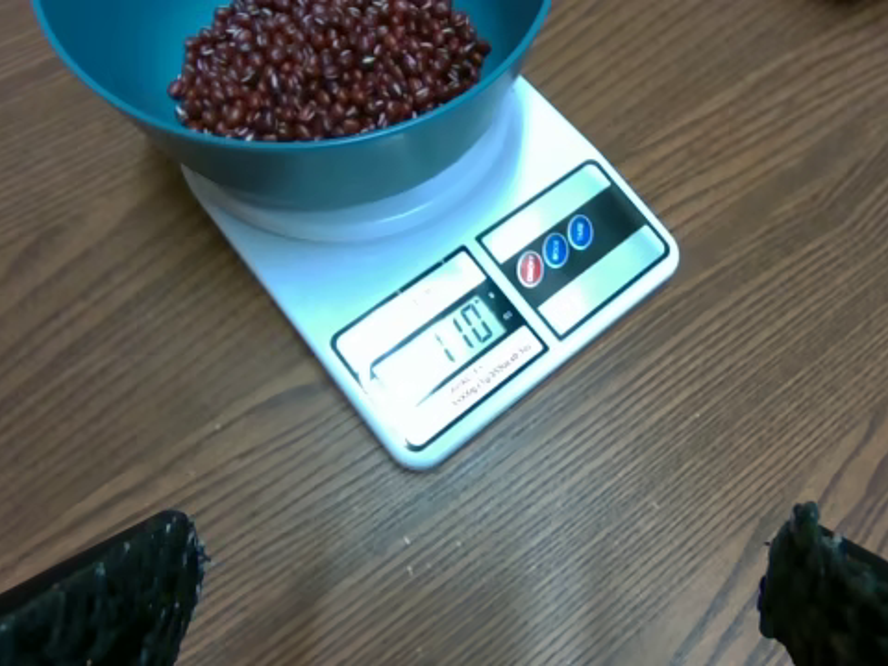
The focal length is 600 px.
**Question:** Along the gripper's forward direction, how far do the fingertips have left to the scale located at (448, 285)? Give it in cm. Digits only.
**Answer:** 15.6

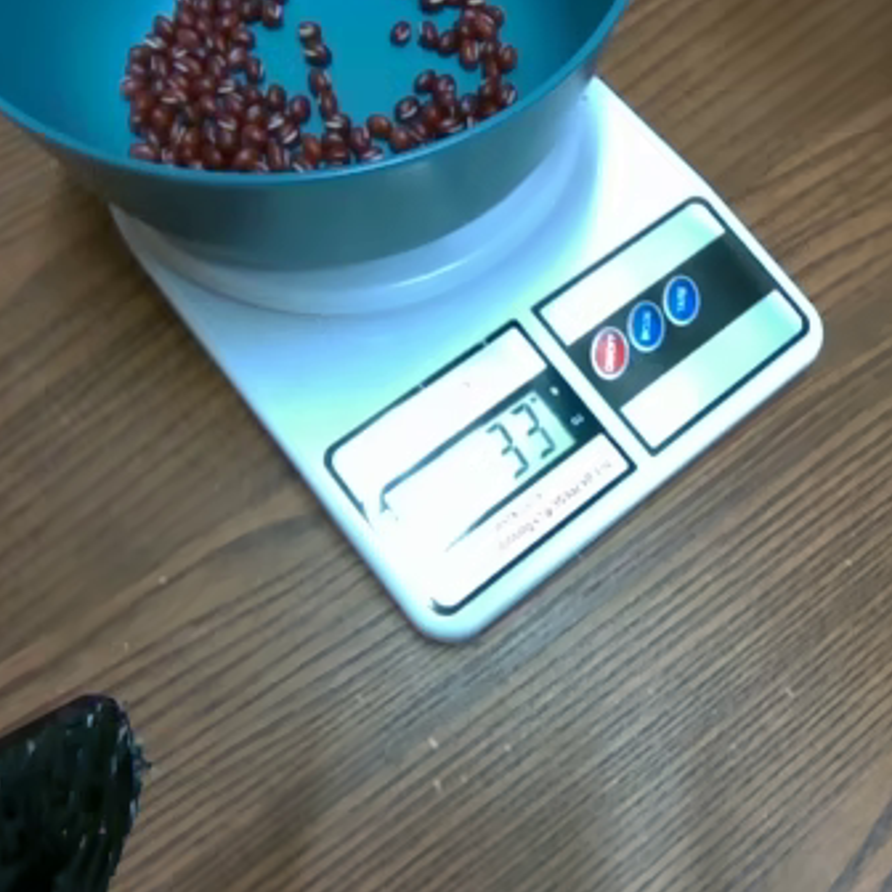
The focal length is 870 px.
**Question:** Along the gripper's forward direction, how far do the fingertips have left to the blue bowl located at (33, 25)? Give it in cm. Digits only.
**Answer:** 16.7

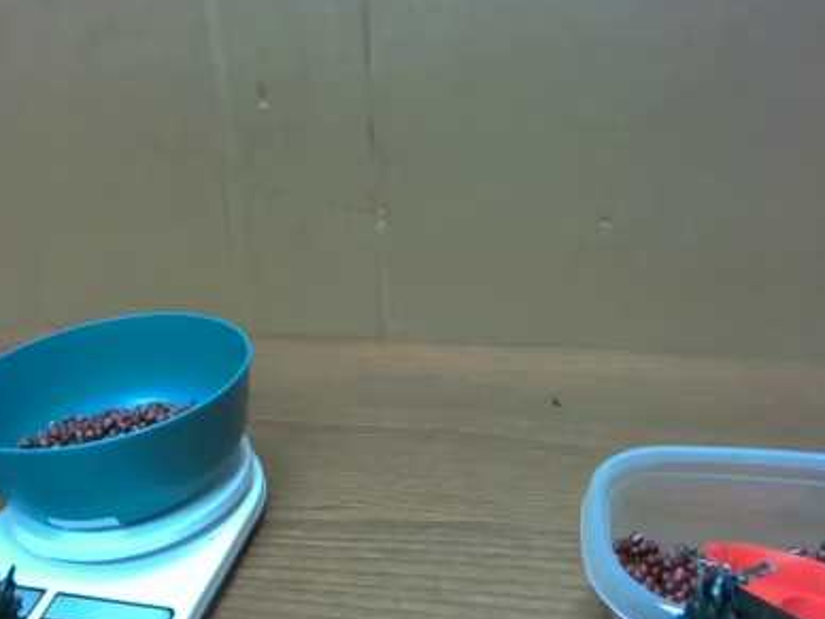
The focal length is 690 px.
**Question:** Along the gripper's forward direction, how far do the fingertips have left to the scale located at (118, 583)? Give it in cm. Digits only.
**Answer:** 19.4

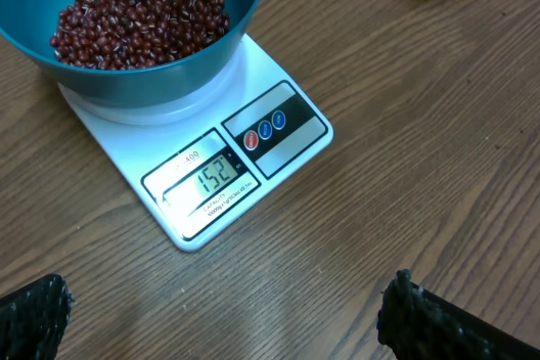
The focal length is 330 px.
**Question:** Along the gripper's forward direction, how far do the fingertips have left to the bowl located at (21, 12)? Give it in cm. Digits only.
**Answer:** 16.2

